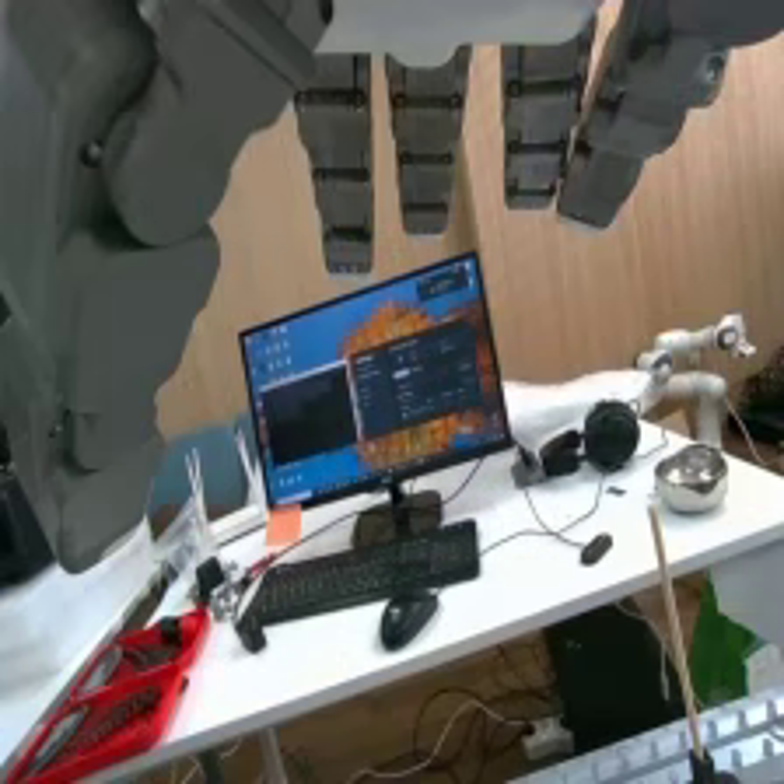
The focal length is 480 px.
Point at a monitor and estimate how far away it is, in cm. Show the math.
Pixel: (397, 379)
Endpoints: (255, 412), (496, 354)
Apparent size = √((496 - 255)² + (412 - 354)²) = 248 px
True size ≈ 53.7 cm
Distance from the camera = focal length · true size / apparent size = 480 · 53.7 / 248 = 103.9 cm
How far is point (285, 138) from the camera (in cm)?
255.5
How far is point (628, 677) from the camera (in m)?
0.881
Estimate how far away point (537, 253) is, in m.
2.483
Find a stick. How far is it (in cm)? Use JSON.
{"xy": [673, 621], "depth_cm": 30.6}
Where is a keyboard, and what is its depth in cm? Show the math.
Pixel: (442, 558)
Endpoints: (251, 602), (479, 547)
Apparent size = √((479 - 251)² + (602 - 547)²) = 235 px
True size ≈ 44.1 cm
Distance from the camera = focal length · true size / apparent size = 480 · 44.1 / 235 = 90.1 cm
